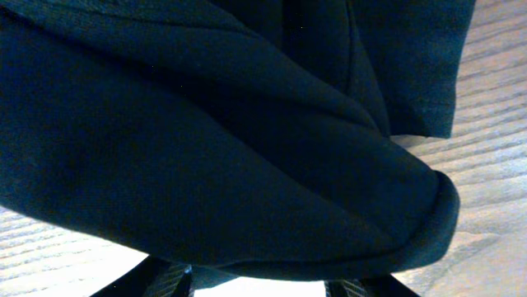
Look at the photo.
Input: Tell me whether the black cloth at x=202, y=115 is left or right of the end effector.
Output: Measured against the claw, the black cloth at x=202, y=115 lies left.
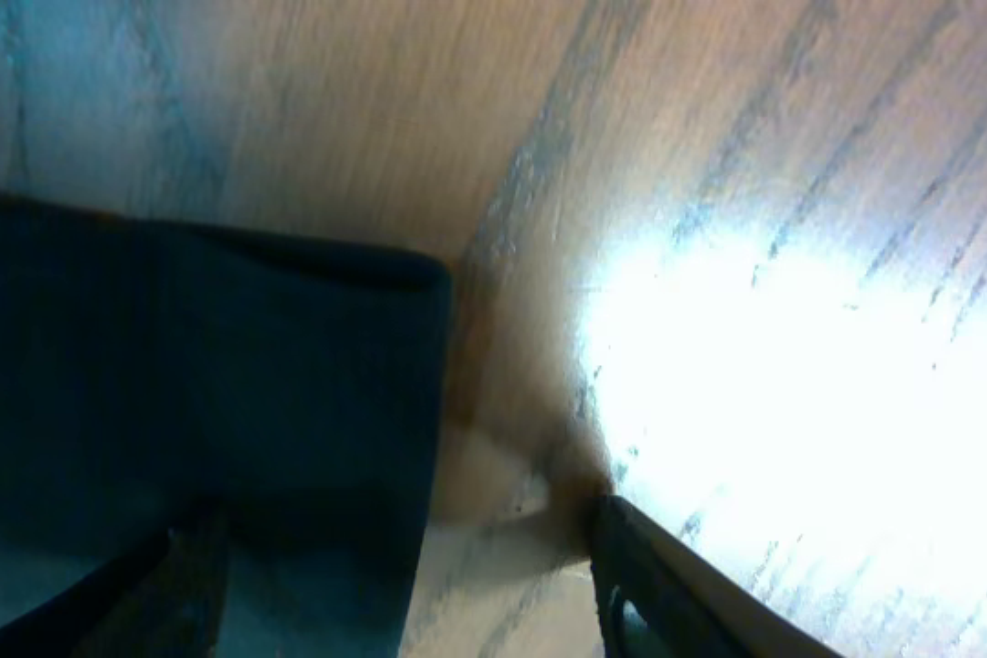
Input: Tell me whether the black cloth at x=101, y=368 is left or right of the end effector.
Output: Measured against the claw, the black cloth at x=101, y=368 lies left.
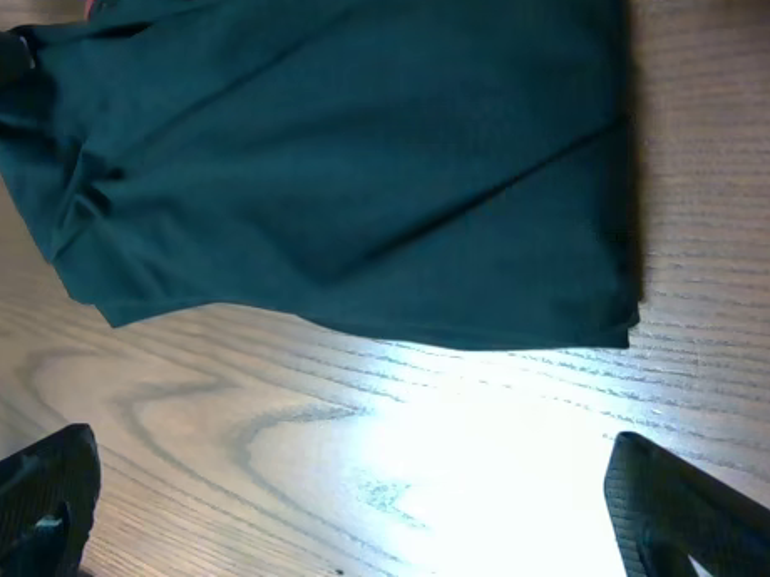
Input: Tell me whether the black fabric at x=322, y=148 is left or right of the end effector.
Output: Measured against the claw, the black fabric at x=322, y=148 lies left.
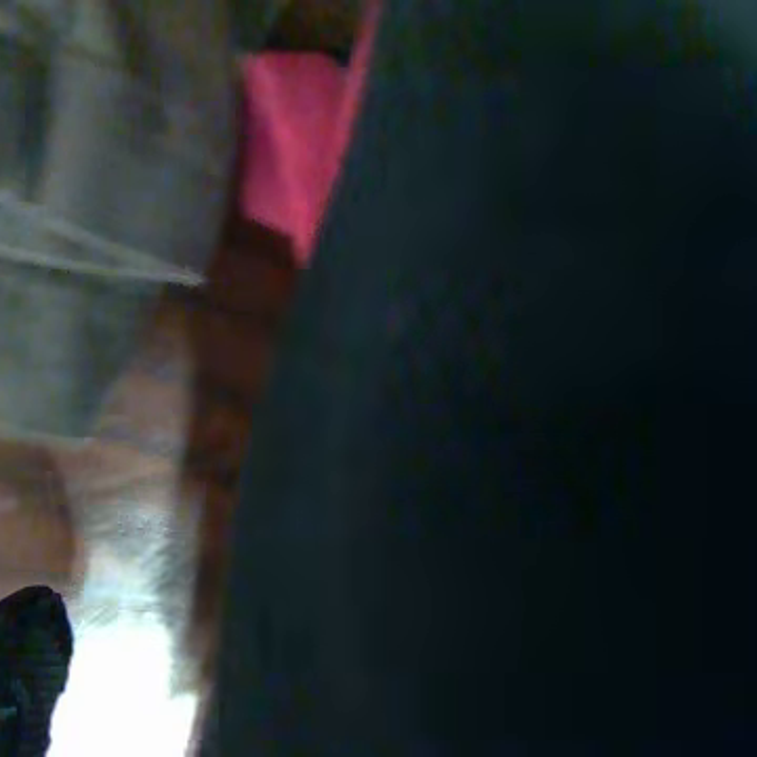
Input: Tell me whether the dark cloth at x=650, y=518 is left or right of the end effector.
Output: Measured against the claw, the dark cloth at x=650, y=518 lies right.
